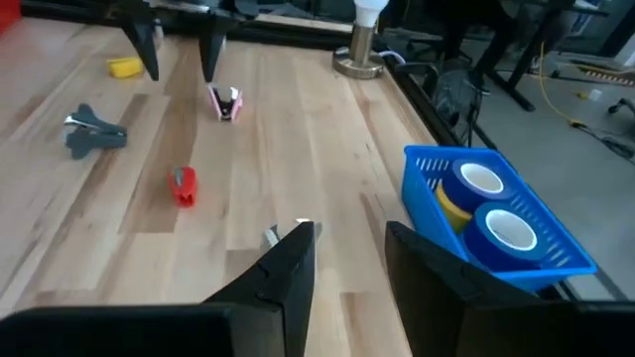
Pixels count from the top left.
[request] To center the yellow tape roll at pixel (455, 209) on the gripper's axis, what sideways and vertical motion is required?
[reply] Right 12.0 cm, down 8.4 cm.
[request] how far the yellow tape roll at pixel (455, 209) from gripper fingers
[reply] Approximately 23.9 cm.
